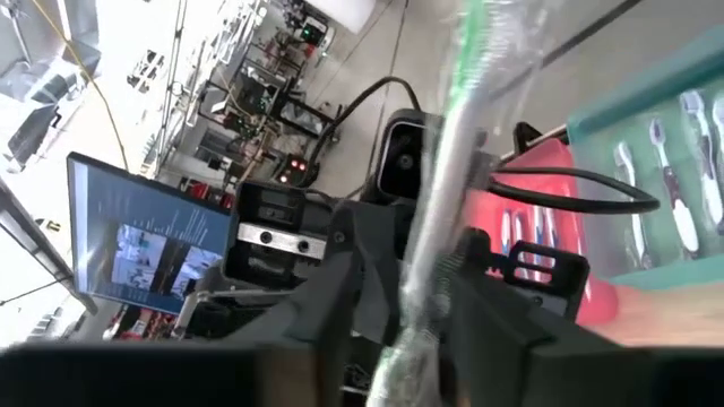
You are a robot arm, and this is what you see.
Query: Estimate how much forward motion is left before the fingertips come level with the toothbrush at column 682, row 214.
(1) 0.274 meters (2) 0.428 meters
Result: 1
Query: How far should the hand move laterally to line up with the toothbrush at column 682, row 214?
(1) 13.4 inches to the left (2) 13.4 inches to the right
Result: 2
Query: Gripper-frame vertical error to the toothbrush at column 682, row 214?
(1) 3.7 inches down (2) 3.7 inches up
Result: 1
